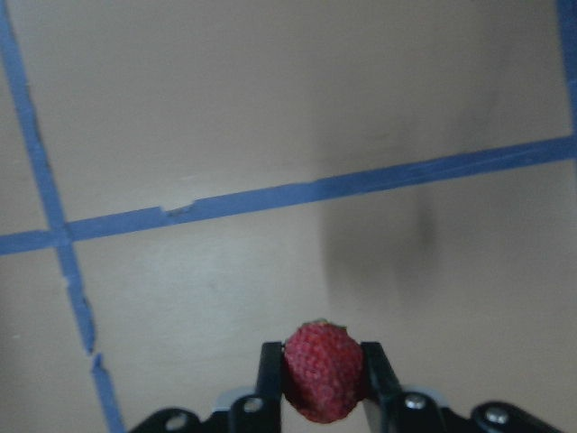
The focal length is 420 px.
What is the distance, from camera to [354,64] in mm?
178

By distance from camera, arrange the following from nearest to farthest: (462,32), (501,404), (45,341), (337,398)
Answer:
(501,404)
(337,398)
(462,32)
(45,341)

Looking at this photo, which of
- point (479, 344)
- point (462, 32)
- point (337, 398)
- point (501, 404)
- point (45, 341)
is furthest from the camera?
point (45, 341)

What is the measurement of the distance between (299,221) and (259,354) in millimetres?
69

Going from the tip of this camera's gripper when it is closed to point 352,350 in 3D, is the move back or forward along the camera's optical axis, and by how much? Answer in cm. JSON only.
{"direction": "back", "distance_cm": 2.4}

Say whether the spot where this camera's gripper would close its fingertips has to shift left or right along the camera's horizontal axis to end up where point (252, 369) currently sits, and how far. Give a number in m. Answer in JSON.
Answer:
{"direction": "left", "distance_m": 0.030}

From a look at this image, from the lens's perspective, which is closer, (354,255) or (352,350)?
(352,350)

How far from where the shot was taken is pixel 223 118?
0.187 m

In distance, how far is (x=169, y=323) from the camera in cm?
20.7

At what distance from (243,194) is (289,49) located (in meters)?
0.066

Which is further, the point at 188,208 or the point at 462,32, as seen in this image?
the point at 188,208

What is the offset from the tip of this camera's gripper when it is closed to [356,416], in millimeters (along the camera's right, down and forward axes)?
(21, 41, 48)

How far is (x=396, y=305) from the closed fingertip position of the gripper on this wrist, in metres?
0.054

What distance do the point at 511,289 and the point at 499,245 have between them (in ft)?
0.069

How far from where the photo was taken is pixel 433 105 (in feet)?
0.583

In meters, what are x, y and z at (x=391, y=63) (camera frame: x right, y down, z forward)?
(0.043, -0.065, 0.176)

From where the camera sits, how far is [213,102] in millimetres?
186

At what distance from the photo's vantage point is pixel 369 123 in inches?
7.14

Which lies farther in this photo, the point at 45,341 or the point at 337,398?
the point at 45,341

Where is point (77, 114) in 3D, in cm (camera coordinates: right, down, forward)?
(-9.8, -4.8, 19.3)

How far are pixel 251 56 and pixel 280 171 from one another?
0.051 metres

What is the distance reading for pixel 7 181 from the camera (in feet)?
0.662

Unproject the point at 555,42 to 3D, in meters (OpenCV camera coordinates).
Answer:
(0.108, -0.071, 0.169)

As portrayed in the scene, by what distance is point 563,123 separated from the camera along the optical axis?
17.4 cm

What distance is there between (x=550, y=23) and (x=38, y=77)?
0.222 meters

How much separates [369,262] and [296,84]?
8.6 centimetres

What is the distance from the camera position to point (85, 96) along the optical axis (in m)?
0.191
